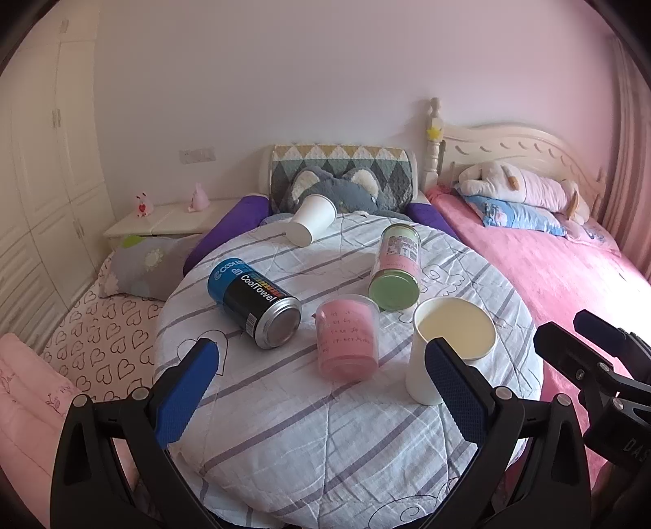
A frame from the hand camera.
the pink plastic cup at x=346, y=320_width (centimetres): 5.6
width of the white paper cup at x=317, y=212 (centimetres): 6.0
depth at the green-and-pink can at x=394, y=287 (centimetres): 29.4
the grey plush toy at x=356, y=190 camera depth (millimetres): 991
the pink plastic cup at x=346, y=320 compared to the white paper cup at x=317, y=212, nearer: pink plastic cup
